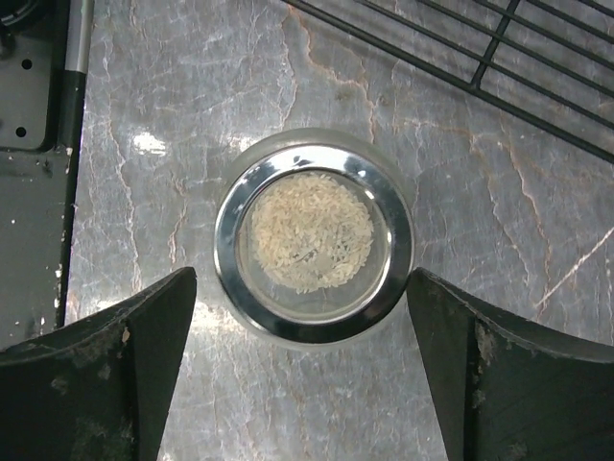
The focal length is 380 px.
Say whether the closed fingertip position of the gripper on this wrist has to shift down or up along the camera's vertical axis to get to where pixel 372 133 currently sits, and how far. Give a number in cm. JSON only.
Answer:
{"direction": "up", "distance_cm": 7.7}

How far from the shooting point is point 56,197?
0.23m

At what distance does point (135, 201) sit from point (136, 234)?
0.068ft

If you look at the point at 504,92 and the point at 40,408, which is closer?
the point at 40,408

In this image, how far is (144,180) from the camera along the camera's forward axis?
231mm

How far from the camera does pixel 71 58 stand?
0.23 meters

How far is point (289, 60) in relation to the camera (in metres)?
0.23

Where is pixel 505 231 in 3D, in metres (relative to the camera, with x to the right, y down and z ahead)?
(0.123, 0.001, 0.229)

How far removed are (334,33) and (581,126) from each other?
0.530 ft

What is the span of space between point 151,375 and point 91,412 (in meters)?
0.03

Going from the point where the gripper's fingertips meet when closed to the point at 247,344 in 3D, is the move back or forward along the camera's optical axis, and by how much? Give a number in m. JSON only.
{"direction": "forward", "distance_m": 0.082}

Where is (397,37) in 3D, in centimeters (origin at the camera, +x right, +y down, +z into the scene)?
(5.6, -11.8, 22.8)

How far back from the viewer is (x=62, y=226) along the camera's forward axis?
23.0 cm

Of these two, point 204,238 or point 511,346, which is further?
point 204,238

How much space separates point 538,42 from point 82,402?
11.12 inches

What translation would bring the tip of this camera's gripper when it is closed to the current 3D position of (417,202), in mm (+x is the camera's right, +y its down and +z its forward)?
(71, -36, 80)

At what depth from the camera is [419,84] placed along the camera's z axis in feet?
0.75

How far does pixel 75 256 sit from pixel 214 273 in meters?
0.09

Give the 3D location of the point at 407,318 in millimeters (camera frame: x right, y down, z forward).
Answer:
(63, 54, 231)

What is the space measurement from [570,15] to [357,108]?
5.34 inches

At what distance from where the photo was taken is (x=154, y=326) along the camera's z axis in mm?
109

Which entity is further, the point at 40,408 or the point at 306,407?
the point at 306,407

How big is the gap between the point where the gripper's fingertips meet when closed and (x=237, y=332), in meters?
0.10

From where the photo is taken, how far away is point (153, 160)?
23.0 centimetres

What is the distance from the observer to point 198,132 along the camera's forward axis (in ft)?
0.75
